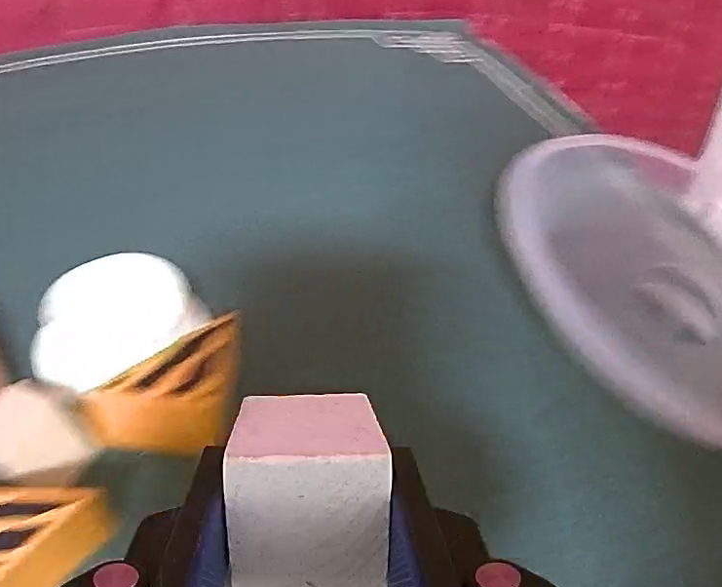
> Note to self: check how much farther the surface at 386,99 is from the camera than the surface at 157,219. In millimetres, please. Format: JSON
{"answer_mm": 129}
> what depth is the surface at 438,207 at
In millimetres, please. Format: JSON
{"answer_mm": 322}
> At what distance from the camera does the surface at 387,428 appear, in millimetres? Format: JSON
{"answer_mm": 215}
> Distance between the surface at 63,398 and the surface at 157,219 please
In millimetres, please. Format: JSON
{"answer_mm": 126}
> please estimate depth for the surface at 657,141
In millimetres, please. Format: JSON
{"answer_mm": 781}
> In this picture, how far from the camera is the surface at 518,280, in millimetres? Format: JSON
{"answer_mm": 287}
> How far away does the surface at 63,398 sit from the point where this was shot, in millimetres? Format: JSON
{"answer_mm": 178}
